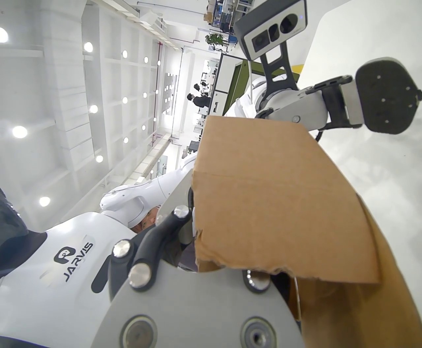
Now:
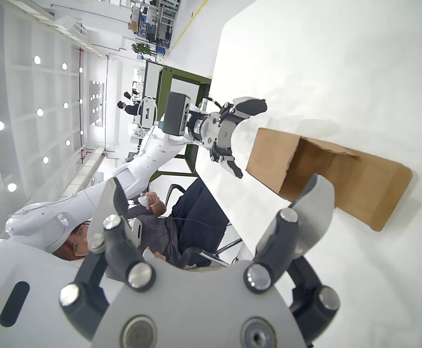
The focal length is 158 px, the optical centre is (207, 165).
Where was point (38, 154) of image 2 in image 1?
[121, 135]
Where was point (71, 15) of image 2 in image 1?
[154, 11]
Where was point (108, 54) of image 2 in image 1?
[183, 46]
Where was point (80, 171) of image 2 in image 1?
[150, 152]
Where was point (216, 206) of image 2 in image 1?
hidden
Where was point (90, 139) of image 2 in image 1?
[160, 125]
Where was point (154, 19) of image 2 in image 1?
[230, 7]
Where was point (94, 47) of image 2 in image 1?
[171, 41]
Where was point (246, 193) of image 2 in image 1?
hidden
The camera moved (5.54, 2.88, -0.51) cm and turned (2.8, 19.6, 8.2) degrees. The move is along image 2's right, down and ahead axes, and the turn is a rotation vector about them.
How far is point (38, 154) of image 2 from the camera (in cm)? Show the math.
Same point in image 1: (121, 135)
Lens distortion: too large to triangulate
Depth by eye ~ 442.8 cm
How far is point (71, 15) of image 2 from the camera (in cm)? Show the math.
Same point in image 1: (154, 11)
Lens distortion: too large to triangulate
Depth by eye ~ 383.9 cm
